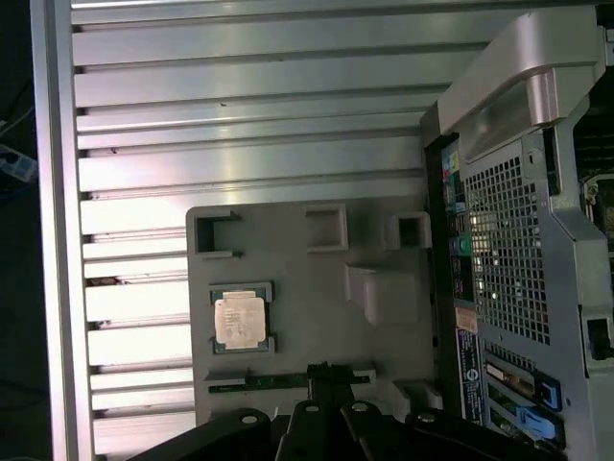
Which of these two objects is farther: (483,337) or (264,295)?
(264,295)

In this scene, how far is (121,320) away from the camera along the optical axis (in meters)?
0.345

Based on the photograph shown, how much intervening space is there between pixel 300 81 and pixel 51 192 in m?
0.252

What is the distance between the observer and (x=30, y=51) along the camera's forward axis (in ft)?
3.800

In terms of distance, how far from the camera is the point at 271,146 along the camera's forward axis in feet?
1.160

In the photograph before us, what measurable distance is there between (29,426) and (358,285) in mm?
1301

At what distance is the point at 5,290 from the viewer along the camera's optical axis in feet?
3.641

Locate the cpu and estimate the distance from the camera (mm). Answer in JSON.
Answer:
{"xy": [241, 320], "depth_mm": 325}

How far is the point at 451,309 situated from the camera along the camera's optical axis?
0.335 meters

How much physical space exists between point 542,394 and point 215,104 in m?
0.337

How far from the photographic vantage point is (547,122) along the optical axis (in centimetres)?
19.7

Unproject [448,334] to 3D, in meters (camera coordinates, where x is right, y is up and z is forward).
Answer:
(0.125, -0.088, 0.335)

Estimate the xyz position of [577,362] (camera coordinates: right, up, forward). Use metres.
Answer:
(0.135, -0.064, 0.188)

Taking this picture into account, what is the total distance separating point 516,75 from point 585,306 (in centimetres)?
12.3

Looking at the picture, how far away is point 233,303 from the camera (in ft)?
1.070

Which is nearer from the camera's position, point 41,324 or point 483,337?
point 483,337

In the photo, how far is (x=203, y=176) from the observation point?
1.150ft
